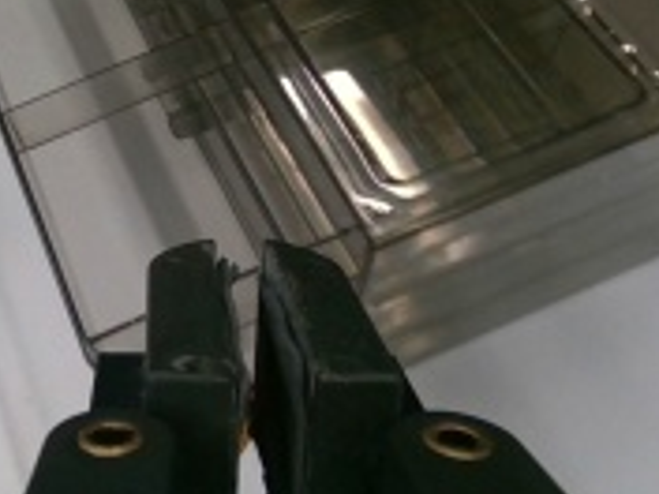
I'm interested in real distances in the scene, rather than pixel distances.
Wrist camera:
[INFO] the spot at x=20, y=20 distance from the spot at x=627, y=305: 25 cm.
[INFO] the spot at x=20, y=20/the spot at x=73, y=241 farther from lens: The spot at x=20, y=20.
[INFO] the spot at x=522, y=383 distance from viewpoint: 27 cm.
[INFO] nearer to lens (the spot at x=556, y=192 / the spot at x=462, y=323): The spot at x=556, y=192.
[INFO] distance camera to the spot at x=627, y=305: 28 cm.
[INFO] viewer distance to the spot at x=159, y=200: 29 cm.
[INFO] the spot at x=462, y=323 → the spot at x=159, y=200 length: 11 cm.
